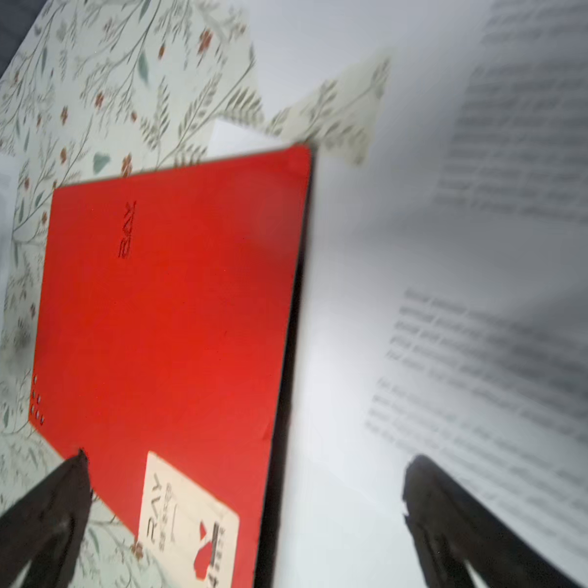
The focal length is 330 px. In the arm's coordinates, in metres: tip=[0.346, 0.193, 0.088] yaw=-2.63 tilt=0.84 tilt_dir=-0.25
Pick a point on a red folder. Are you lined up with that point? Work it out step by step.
Red folder: at (173, 250)
Going straight down, the gripper lands at: (348, 413)
Gap right in the picture ≈ -0.120 m
Gap up in the picture ≈ 0.084 m
Picture right, in the arm's axes = (cos(yaw), sin(yaw)) = (cos(-2.63), sin(-2.63)) = (-0.872, -0.490)
Picture up, in the arm's axes = (-sin(yaw), cos(yaw)) = (0.490, -0.872)
Move = gap right × picture right + gap up × picture up = -0.120 × (-0.872, -0.490) + 0.084 × (0.490, -0.872) = (0.146, -0.014) m
Target = tip + move = (0.346, 0.193) + (0.146, -0.014) = (0.492, 0.179) m
Distance to move = √(0.146² + (-0.014)²) = 0.147 m
Lined up (within 0.02 m)? 0.147 ≥ 0.02, so no
